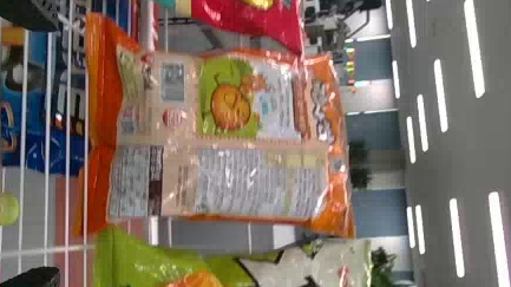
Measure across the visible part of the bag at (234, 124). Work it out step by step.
Physical size ≈ 21.9 cm
Opposite edges: (91, 123), (343, 126)
Size in pixels = √((343 − 91)² + (126 − 123)²) = 252 px
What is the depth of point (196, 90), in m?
0.354
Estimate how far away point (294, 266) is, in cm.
38.5
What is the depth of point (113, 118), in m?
0.356
